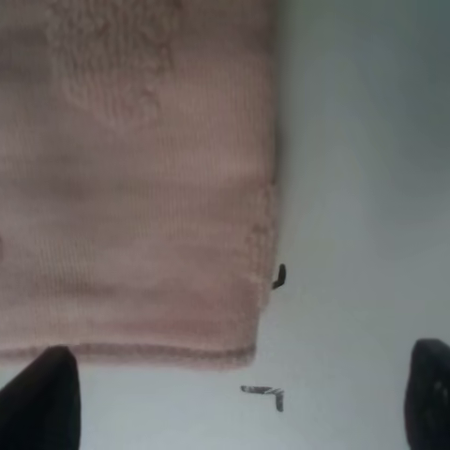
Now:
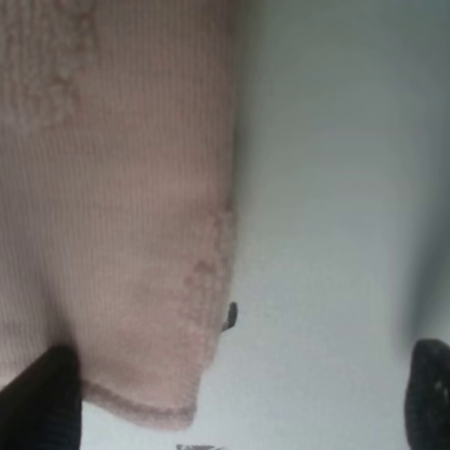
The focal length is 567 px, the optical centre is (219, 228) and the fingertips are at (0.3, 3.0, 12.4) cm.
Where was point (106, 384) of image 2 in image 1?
[183, 337]
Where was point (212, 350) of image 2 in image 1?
[267, 298]
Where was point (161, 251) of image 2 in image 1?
[225, 218]
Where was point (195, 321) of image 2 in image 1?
[254, 272]
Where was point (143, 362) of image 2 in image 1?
[215, 310]
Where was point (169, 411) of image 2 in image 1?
[236, 351]
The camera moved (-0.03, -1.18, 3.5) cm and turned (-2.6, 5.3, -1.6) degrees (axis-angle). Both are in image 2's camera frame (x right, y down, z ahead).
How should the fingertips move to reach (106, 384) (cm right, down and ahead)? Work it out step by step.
Match in image 1: (183, 337)
Lens distortion: small
With the camera's turn undone = (183, 337) rotated by (2.6, -5.3, 1.6) degrees = (128, 310)
Shift in y = 310 − 384 = -74 px
Pixels from centre = 310 − 228 = 82 px
Depth = (focal length × move down − pixels from centre × move ahead) ÷ shift = (567 × (-1.18) − 82 × 3.5) ÷ (-74) = (-669.06 − 287) ÷ (-74) = -956.06 ÷ (-74) = 12.9 cm
Right of the camera = (x − centre x) × depth ÷ focal length = (106 − 219) × 12.9 ÷ 567 = -2.6 cm
Down from the camera = (y − centre y) × depth ÷ focal length = (384 − 228) × 12.9 ÷ 567 = 3.5 cm
Offset = (right, down, depth) − fingertips = (-2.6, 3.5, 12.9) − (0.3, 3.0, 12.4) = (-2.9, 0.5, 0.5) cm
Would closing now pinch that exact spot? maybe
